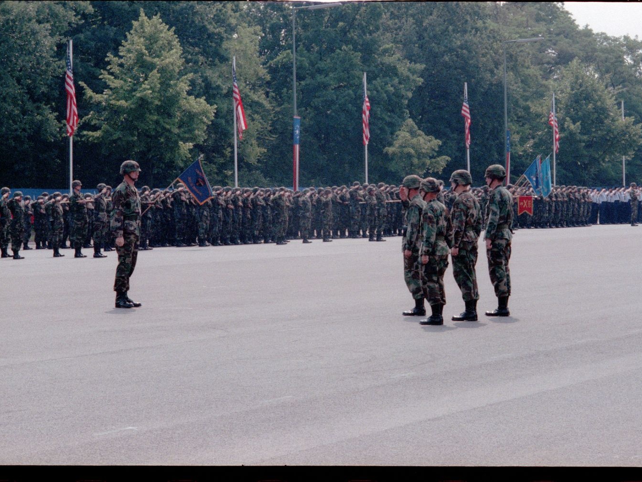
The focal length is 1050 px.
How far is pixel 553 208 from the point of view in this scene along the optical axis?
49510 millimetres

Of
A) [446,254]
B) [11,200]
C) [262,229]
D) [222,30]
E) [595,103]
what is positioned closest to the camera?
[446,254]

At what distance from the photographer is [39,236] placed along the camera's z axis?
104 feet

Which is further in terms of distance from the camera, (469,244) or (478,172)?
(478,172)

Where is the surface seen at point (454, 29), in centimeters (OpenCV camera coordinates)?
(776, -1229, 6104)

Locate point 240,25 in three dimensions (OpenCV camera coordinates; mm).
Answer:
(-5108, -13642, 66370)

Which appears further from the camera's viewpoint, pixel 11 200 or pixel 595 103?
pixel 595 103

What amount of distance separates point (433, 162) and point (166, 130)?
15386 mm

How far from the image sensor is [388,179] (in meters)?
61.4

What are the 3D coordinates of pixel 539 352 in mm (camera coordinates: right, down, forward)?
(2091, 1063, 10033)

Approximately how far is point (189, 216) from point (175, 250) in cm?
260

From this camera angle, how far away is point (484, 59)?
5907cm

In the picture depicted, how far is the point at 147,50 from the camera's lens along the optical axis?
48.5 meters

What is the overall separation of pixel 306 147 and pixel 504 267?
49569 millimetres

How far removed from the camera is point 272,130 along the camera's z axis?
65.7 meters

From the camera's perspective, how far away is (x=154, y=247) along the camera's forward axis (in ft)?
105

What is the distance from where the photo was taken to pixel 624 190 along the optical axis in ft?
183

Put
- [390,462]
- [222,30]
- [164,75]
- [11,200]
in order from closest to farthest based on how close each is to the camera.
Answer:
[390,462] → [11,200] → [164,75] → [222,30]

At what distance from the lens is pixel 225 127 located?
56683 millimetres

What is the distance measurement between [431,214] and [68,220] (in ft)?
67.2

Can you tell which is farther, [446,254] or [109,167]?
[109,167]

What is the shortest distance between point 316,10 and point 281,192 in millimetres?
26976

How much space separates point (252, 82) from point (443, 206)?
5457 centimetres
